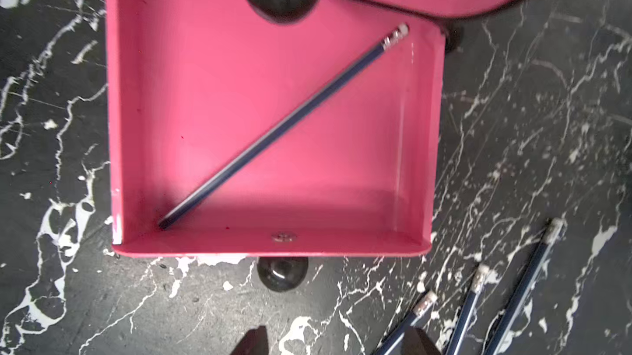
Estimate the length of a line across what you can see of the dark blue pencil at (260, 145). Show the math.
Real size ≈ 19.5 cm
Opposite edges: (159, 227), (407, 26)
Apparent size = √((407 − 159)² + (227 − 26)²) = 319 px
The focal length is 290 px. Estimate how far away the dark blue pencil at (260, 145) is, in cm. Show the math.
Depth = focal length × real size / apparent size = 290 × 19.5 / 319 = 17.7 cm
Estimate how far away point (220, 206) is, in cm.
18.6
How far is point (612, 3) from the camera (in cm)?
22.7
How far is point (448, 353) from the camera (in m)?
0.22
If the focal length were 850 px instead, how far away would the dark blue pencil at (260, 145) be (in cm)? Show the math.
Depth = focal length × real size / apparent size = 850 × 19.5 / 319 = 52.0 cm
